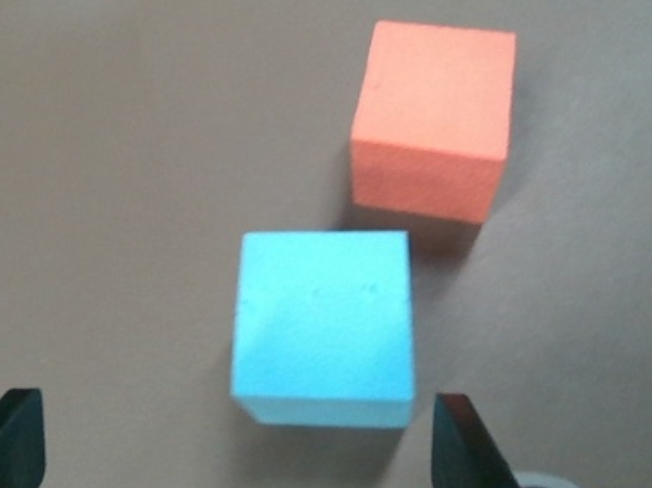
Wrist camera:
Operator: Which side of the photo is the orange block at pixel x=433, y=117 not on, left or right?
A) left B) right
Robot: A
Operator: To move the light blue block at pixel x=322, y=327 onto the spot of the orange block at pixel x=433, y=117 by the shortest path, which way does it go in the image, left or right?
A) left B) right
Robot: B
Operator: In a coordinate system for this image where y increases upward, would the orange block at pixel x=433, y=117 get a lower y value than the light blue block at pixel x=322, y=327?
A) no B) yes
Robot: A
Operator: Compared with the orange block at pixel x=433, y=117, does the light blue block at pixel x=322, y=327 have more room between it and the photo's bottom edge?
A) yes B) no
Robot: B
